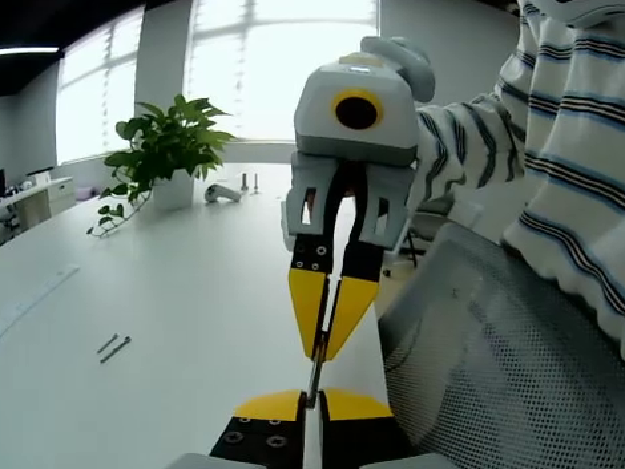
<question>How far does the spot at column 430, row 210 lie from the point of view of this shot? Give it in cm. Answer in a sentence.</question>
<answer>The spot at column 430, row 210 lies at roughly 193.0 cm from the camera.</answer>
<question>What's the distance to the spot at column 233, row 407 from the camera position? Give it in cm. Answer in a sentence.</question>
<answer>Seen from the camera, the spot at column 233, row 407 lies at a depth of 21.5 cm.</answer>
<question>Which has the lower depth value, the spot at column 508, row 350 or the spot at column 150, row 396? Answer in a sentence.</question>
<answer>Out of the spot at column 508, row 350 and the spot at column 150, row 396, closest to the camera is the spot at column 508, row 350.</answer>
